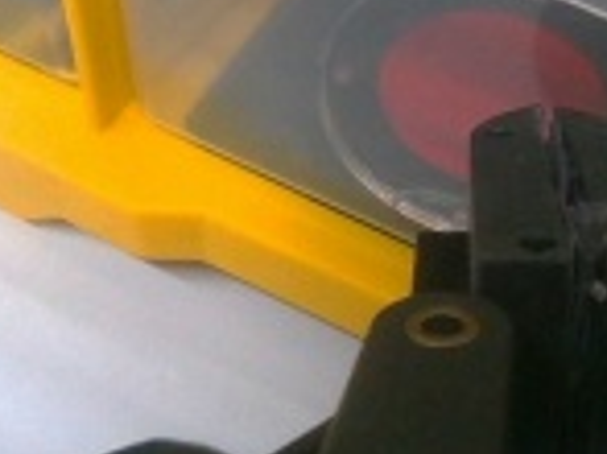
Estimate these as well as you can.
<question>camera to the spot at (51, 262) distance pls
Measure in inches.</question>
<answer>6.5</answer>
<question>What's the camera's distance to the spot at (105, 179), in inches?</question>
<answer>5.8</answer>
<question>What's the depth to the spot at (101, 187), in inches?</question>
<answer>5.8</answer>
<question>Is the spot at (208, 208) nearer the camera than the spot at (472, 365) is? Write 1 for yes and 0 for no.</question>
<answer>0</answer>
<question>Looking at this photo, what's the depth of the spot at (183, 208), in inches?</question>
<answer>5.7</answer>
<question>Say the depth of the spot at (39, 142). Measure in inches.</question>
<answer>5.9</answer>
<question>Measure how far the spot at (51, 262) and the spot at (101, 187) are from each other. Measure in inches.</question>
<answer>1.0</answer>
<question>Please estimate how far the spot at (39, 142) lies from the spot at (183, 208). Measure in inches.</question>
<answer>1.0</answer>
